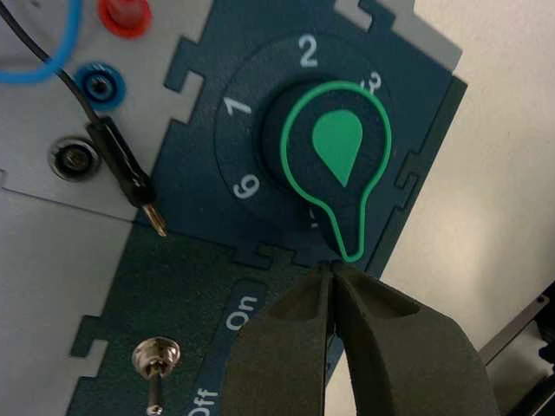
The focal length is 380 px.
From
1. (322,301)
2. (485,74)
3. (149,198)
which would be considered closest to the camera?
(322,301)

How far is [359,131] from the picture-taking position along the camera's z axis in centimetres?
12.5

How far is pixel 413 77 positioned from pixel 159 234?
11.5cm

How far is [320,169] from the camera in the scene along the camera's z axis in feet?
0.41

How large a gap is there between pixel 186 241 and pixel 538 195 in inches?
13.03

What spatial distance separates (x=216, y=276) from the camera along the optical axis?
0.482 feet

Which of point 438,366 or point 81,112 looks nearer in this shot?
point 438,366

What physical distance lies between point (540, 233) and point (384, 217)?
0.906ft

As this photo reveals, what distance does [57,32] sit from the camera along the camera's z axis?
0.355 feet

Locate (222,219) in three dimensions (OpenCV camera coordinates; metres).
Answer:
(-0.020, 0.004, 0.141)

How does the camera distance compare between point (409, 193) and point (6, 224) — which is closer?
point (6, 224)

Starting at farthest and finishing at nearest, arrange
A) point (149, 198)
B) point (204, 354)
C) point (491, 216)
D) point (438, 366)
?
point (491, 216) → point (204, 354) → point (149, 198) → point (438, 366)

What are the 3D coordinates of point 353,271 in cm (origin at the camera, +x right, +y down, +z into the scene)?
(2.5, 2.1, 12.3)

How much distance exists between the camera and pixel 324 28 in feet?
0.43

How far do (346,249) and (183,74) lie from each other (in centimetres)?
8.2

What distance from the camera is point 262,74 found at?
130 mm

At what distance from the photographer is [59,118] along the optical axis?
0.11 m

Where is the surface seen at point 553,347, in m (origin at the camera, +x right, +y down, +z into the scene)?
(0.342, 0.174, 0.436)

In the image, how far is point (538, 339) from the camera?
517 mm

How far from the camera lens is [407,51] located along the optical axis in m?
0.14

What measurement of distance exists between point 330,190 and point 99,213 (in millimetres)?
77

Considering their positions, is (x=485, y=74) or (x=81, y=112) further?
(x=485, y=74)

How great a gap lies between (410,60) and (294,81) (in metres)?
0.05
